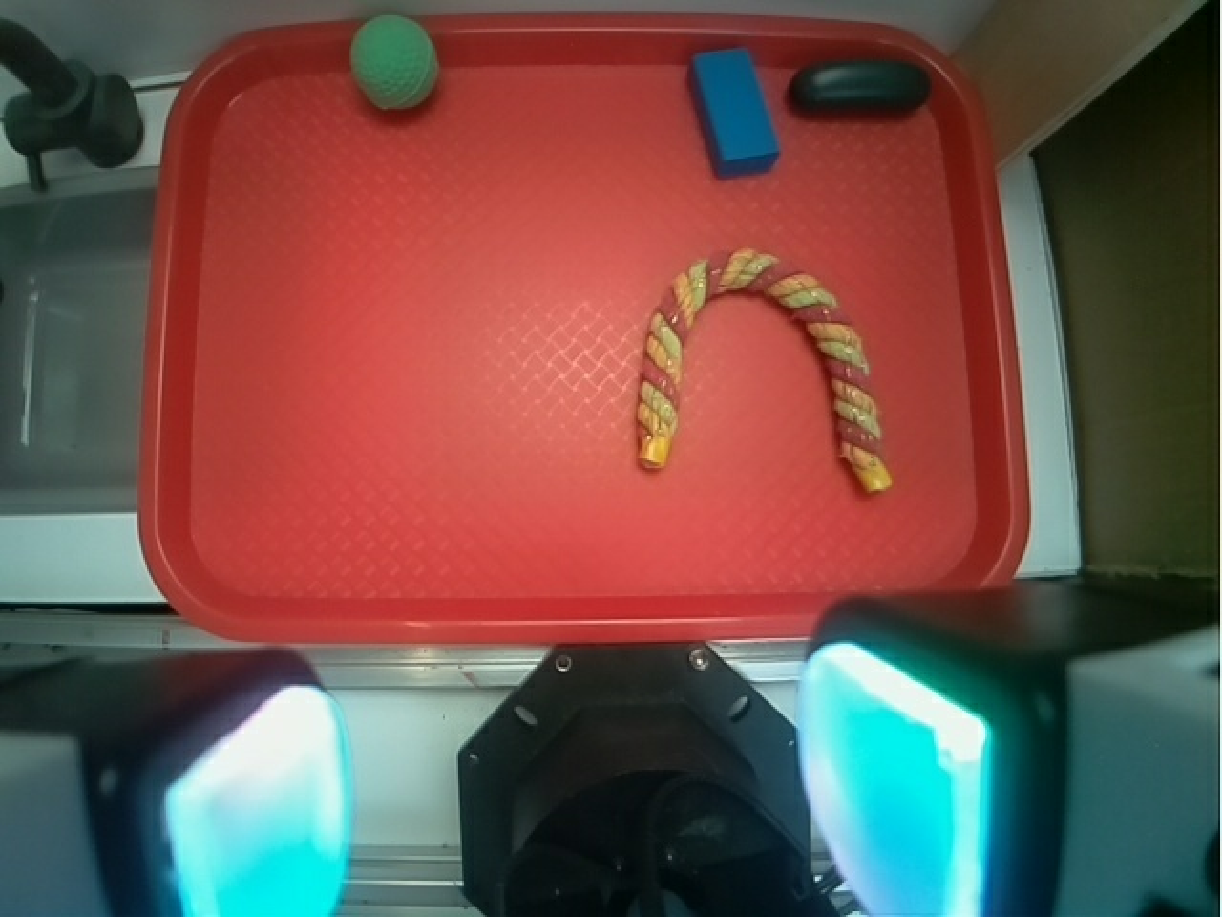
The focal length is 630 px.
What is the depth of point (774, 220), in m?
0.310
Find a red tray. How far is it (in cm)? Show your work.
Pixel: (382, 384)
Edge pixels: (148, 332), (1011, 326)
Apparent span = sqrt((1011 - 148)**2 + (332 - 326)**2) = 863 px
Actual span ~ 41.5 cm
Depth = focal length * actual span / apparent span = 630 * 41.5 / 863 = 30.3 cm
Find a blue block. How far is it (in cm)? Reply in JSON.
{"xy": [734, 109], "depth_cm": 30.1}
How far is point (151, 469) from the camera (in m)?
0.283
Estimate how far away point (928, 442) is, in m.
0.302
